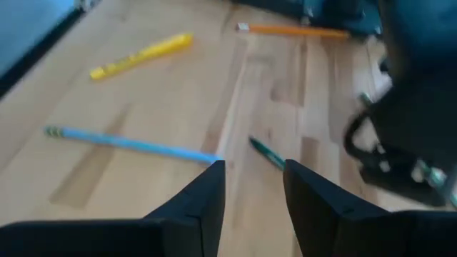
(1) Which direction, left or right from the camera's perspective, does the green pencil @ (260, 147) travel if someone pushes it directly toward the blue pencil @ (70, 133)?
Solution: Left
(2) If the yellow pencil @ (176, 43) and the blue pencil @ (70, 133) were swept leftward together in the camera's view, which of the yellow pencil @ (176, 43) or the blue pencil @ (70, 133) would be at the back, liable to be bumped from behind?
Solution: The yellow pencil
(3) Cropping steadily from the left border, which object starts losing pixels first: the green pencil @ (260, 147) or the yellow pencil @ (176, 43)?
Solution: The yellow pencil
